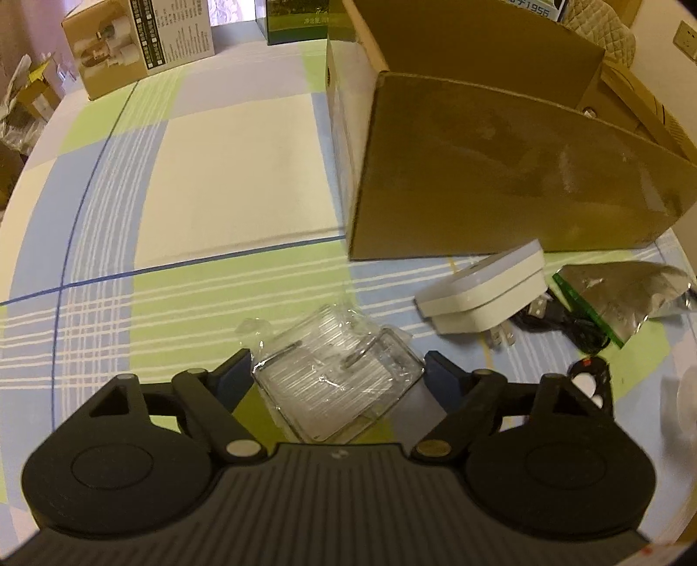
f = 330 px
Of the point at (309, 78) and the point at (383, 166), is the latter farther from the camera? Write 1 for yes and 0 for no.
0

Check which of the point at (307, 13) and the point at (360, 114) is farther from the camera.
point at (307, 13)

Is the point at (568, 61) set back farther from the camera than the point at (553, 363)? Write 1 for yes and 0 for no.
1

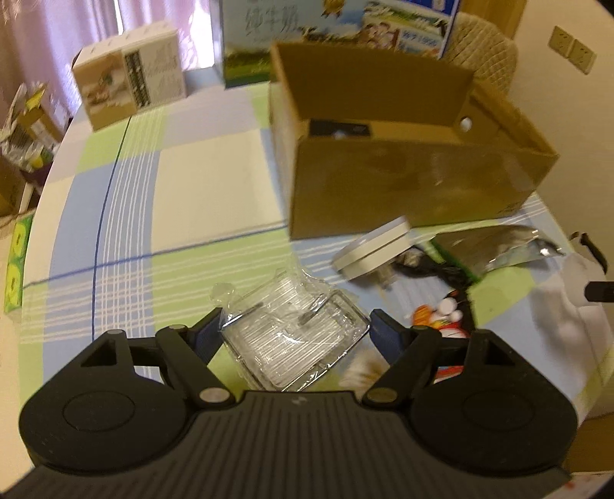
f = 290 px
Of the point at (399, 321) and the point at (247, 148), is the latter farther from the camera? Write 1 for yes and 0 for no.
1

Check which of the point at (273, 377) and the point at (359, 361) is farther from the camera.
point at (359, 361)

